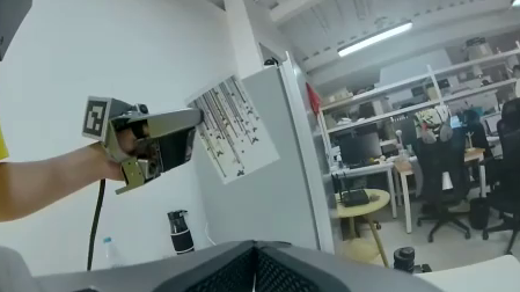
(1) Measure the card located at 232,131 for me, longest side. Give it in centimetres. Number only.
Solution: 13.0
(2) Would a 20 cm slot accommodate the card located at 232,131 widthwise?
Solution: yes
